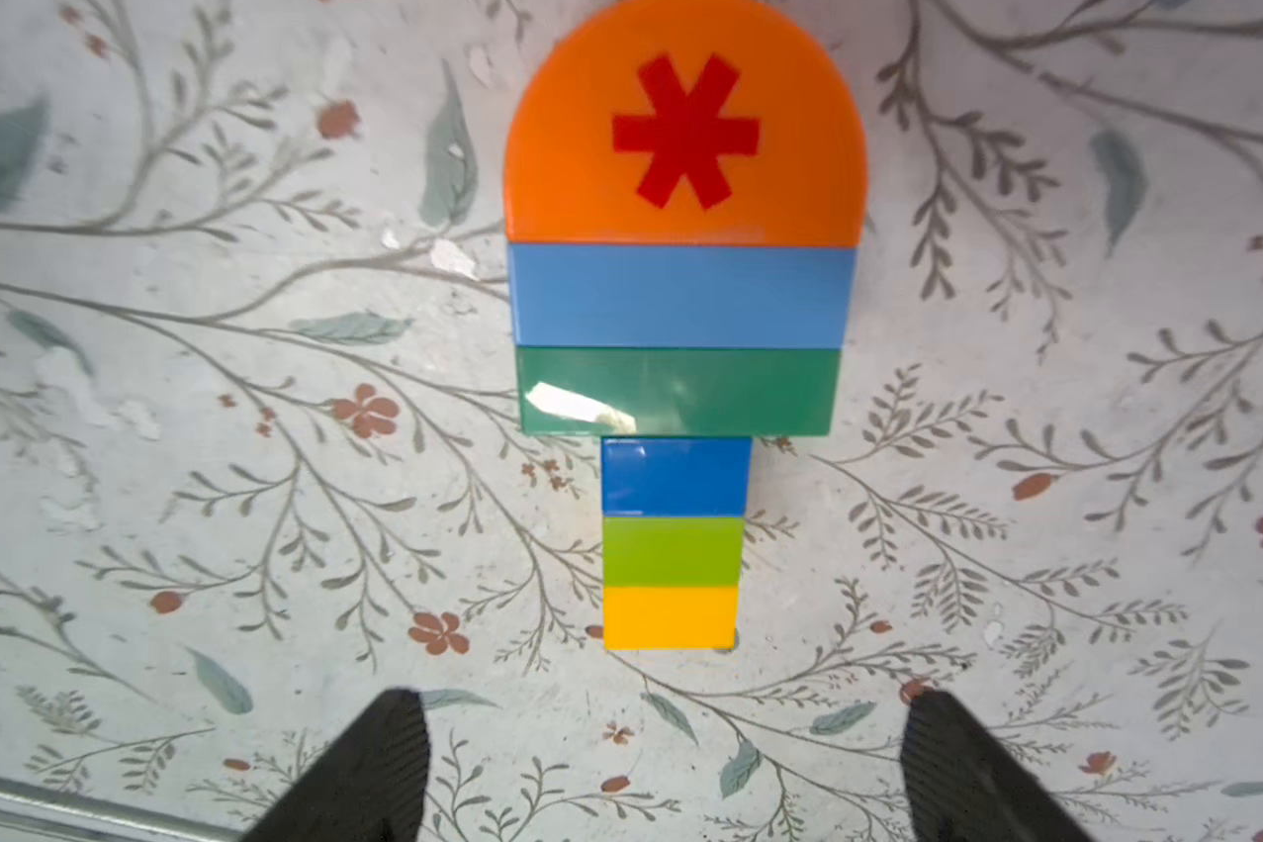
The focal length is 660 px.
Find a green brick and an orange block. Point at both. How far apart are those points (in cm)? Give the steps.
Green brick: at (686, 394), depth ≈ 12.6 cm
Orange block: at (785, 196), depth ≈ 11.3 cm
Offset across the image ≈ 3.6 cm
Depth offset = 12.6 - 11.3 = 1.3 cm
Distance = √(offset across the image² + depth offset²) = √(3.6² + 1.3²) = 3.8 cm
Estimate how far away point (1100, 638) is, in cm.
21.2
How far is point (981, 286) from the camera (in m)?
0.16
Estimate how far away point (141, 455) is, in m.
0.17
